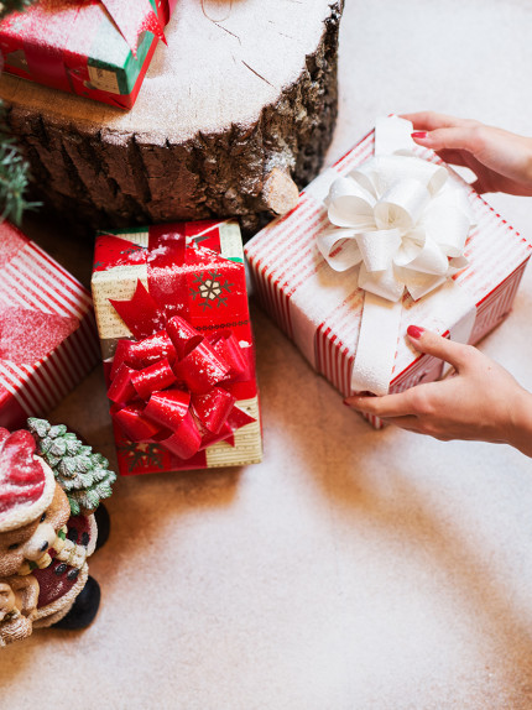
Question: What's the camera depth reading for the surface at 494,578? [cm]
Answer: 103.9 centimeters.

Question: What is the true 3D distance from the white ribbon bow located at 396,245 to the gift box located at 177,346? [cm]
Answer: 21.5 centimeters.

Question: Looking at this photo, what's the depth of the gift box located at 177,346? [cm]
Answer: 96.9 centimeters.

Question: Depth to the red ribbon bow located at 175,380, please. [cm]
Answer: 95.5 centimeters.

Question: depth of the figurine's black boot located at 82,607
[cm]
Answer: 102.5 centimeters.

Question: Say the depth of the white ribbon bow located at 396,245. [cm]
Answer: 94.4 centimeters.

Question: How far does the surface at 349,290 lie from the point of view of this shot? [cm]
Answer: 98.3 centimeters.

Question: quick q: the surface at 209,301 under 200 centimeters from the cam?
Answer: Yes.

